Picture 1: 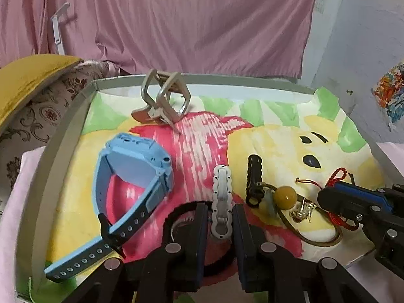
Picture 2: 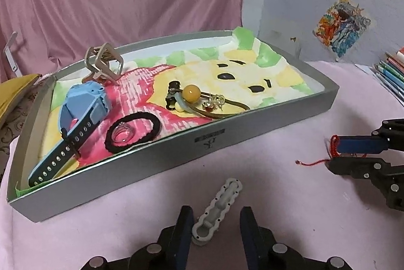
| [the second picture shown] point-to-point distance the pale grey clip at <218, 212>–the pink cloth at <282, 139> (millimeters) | 97 |
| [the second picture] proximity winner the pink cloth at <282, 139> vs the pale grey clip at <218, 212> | pale grey clip |
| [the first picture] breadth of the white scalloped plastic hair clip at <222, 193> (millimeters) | 13 |
